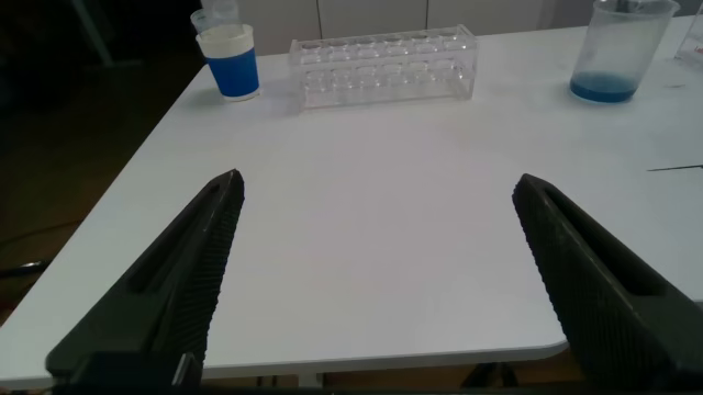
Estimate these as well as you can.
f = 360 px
[INFO] the spot at pixel x=73, y=108 distance from lens: 245cm
[INFO] Euclidean distance the spot at pixel x=109, y=145 to the spot at pixel x=73, y=108: 77cm
[INFO] depth to the spot at pixel x=109, y=145: 202cm
[INFO] the spot at pixel x=678, y=91 observed depth: 45cm
[INFO] farther from lens, the spot at pixel x=19, y=324 or the spot at pixel x=389, y=23: the spot at pixel x=389, y=23
[INFO] depth at the spot at pixel x=531, y=36: 62cm
